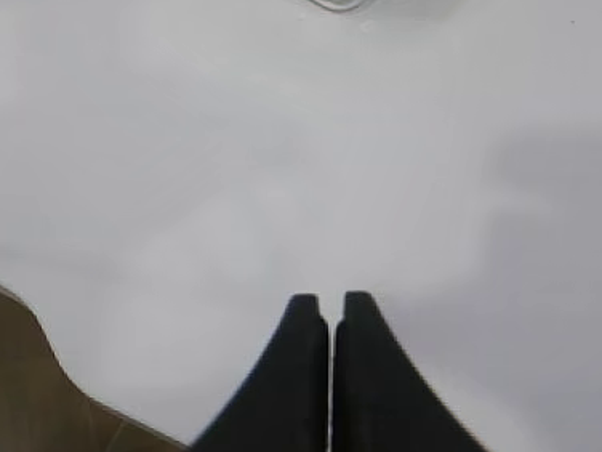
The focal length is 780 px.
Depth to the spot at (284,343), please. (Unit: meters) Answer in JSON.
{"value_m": 0.101}
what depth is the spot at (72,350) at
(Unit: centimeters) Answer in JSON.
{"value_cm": 33.5}
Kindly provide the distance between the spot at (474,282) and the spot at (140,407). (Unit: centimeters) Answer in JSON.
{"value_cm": 15.2}
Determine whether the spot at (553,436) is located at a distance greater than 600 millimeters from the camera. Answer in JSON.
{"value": false}
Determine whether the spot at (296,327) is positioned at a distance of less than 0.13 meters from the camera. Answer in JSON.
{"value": true}
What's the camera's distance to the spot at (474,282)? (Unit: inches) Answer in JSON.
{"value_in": 13.8}
